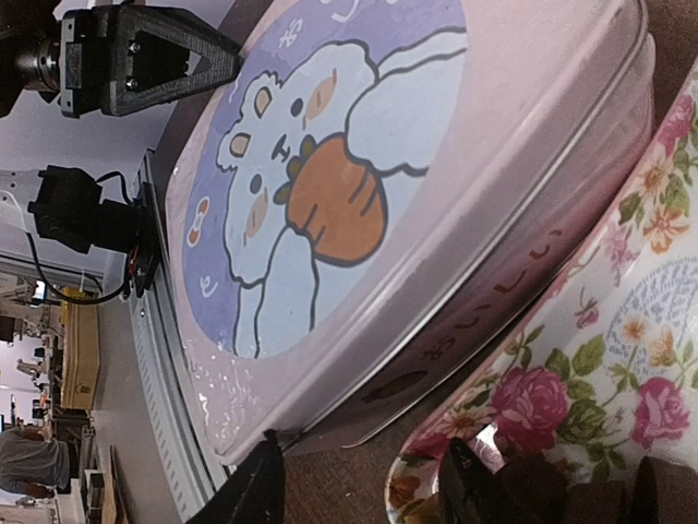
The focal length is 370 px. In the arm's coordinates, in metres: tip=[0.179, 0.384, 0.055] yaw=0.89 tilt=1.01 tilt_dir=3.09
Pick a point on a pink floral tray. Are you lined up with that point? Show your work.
Pink floral tray: at (590, 386)
Where the gripper would land if lowered straight down: (408, 446)
Gap right in the picture ≈ 0.055 m
Gap up in the picture ≈ 0.015 m
Picture right, in the arm's axes = (cos(yaw), sin(yaw)) = (cos(0.89), sin(0.89)) = (0.629, 0.777)
Picture up, in the arm's axes = (-sin(yaw), cos(yaw)) = (-0.777, 0.629)
Move = gap right × picture right + gap up × picture up = 0.055 × (0.629, 0.777) + 0.015 × (-0.777, 0.629) = (0.023, 0.052) m
Goal = tip + move = (0.179, 0.384) + (0.023, 0.052) = (0.202, 0.436) m
Distance to move = √(0.023² + 0.052²) = 0.057 m
Lined up (within 0.02 m)? 0.057 ≥ 0.02, so no
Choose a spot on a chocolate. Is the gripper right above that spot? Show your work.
Chocolate: at (600, 502)
Where the gripper would land if lowered straight down: (408, 446)
Gap right in the picture ≈ 0.059 m
Gap up in the picture ≈ -0.015 m
Picture right, in the arm's axes = (cos(yaw), sin(yaw)) = (cos(0.89), sin(0.89)) = (0.629, 0.777)
Picture up, in the arm's axes = (-sin(yaw), cos(yaw)) = (-0.777, 0.629)
Move = gap right × picture right + gap up × picture up = 0.059 × (0.629, 0.777) + (-0.015) × (-0.777, 0.629) = (0.049, 0.036) m
Goal = tip + move = (0.179, 0.384) + (0.049, 0.036) = (0.228, 0.420) m
Distance to move = √(0.049² + 0.036²) = 0.061 m
Lined up (within 0.02 m)? 0.061 ≥ 0.02, so no
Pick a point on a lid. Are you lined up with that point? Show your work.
Lid: at (309, 272)
Where the gripper would land if lowered straight down: (408, 446)
Gap right in the picture ≈ 0.002 m
Gap up in the picture ≈ 0.049 m
Picture right, in the arm's axes = (cos(yaw), sin(yaw)) = (cos(0.89), sin(0.89)) = (0.629, 0.777)
Picture up, in the arm's axes = (-sin(yaw), cos(yaw)) = (-0.777, 0.629)
Move = gap right × picture right + gap up × picture up = 0.002 × (0.629, 0.777) + 0.049 × (-0.777, 0.629) = (-0.037, 0.032) m
Goal = tip + move = (0.179, 0.384) + (-0.037, 0.032) = (0.142, 0.416) m
Distance to move = √((-0.037)² + 0.032²) = 0.049 m
Lined up (within 0.02 m)? 0.049 ≥ 0.02, so no
